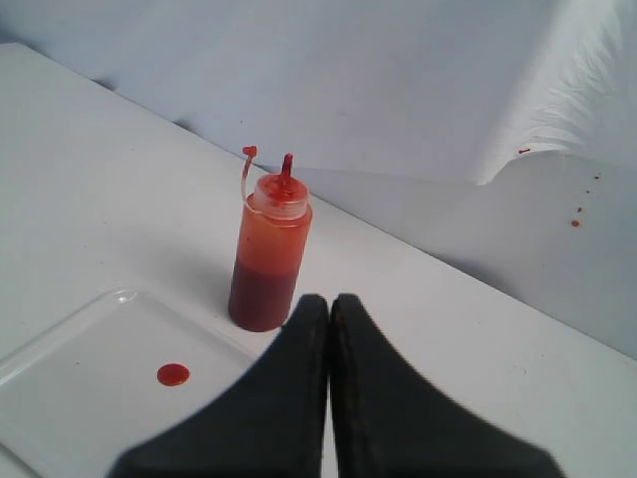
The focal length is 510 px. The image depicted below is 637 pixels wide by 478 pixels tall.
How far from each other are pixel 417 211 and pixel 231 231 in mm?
268

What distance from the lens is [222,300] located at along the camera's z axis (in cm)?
59.8

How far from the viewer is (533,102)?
1.741 ft

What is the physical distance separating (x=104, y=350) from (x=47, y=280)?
4.81 inches

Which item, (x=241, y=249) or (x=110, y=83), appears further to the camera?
(x=110, y=83)

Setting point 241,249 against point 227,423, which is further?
point 241,249

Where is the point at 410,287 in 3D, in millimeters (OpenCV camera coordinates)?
(123, 65, 690)

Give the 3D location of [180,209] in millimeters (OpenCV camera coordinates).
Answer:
(-193, -41, 721)

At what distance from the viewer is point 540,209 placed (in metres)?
0.65

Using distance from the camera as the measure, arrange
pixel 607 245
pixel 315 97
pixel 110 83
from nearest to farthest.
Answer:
pixel 607 245 → pixel 315 97 → pixel 110 83

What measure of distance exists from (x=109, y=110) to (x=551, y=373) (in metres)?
0.81

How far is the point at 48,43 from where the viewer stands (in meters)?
1.02

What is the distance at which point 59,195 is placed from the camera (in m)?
0.69

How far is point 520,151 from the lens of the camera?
583mm

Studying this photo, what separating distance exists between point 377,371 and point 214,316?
0.51 m

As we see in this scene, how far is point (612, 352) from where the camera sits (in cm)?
67.3

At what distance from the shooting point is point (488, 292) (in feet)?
2.37

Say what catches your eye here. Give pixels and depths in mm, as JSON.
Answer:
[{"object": "bottle", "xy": [270, 255], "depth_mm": 505}]
